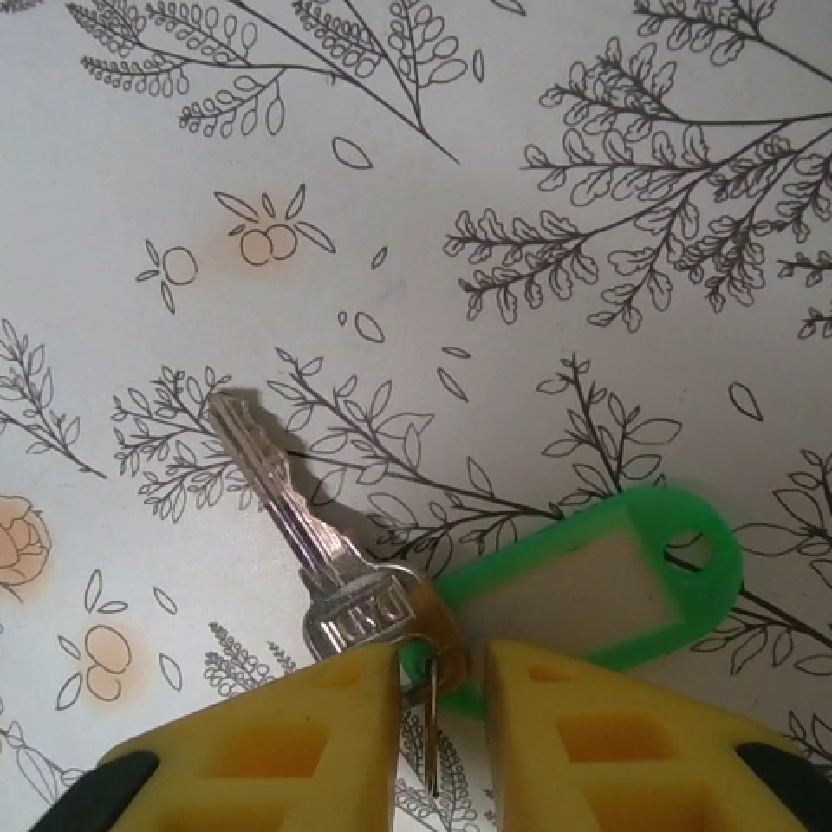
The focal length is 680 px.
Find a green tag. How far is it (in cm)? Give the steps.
Pixel: (590, 588)
Edges: (471, 647), (733, 535)
Span in pixels = sqrt((733 - 471)^2 + (647 - 535)^2) = 285 px
Actual span ≈ 3.9 cm
Depth = focal length * actual span / span in pixels = 680 * 3.9 / 285 = 9.3 cm
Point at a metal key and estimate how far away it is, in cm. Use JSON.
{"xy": [366, 602], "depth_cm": 9.9}
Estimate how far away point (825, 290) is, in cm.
8.1
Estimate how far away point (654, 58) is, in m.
0.08
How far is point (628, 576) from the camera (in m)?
0.09
